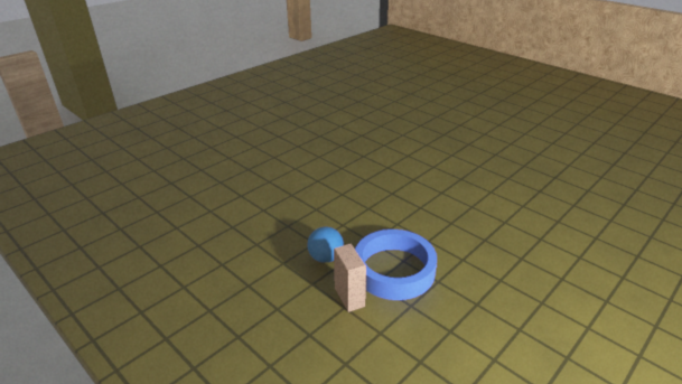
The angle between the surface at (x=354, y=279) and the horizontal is 90°.
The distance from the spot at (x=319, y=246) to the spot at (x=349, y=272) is 8.2 cm.
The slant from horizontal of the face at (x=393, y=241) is 90°.
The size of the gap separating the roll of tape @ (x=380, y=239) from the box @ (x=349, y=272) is 0.9 cm.
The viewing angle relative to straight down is 56°.
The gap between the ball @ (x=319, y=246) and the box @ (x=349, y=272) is 3.1 cm.
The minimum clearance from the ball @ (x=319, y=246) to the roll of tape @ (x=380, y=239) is 1.6 cm.
